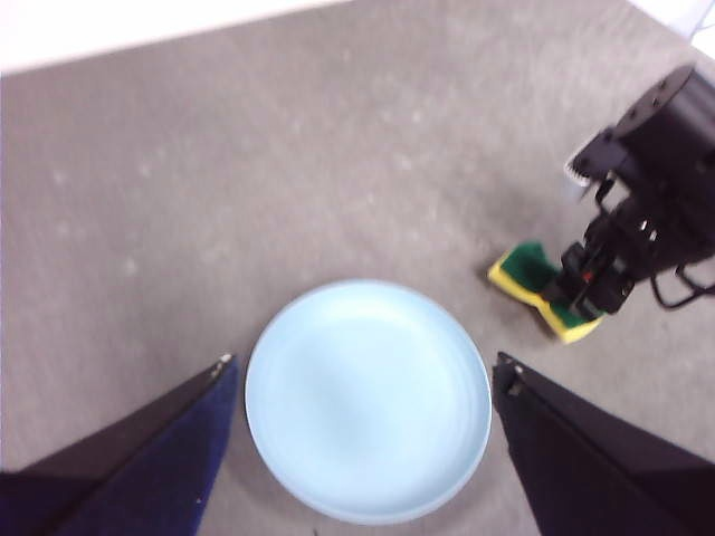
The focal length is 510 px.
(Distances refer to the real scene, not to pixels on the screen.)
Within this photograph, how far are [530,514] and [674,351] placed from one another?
514 mm

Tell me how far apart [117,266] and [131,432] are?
0.457 metres

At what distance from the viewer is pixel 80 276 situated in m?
0.475

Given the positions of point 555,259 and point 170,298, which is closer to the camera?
point 170,298

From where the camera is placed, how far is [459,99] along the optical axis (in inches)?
27.57

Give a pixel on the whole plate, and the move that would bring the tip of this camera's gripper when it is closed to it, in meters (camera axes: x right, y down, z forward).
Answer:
(369,400), offset (0.003, 0.086, 0.301)

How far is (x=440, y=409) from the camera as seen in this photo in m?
0.437

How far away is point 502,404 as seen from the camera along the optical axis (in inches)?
3.92

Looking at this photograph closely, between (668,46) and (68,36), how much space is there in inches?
35.83

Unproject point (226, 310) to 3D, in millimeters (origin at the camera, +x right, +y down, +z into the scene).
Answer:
(-130, 39, 473)

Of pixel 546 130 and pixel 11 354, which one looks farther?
pixel 546 130

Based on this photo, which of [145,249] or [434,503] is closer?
[434,503]

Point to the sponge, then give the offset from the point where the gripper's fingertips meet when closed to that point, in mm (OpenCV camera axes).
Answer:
(534, 279), offset (164, -16, 363)

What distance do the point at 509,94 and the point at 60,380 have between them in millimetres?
643

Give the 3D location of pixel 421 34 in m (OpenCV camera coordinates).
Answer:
(0.086, -0.363, 0.786)

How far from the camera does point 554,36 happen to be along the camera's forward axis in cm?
82.9

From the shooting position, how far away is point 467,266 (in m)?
0.538

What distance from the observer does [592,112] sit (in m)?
0.720

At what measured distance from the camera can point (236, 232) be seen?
1.725 ft
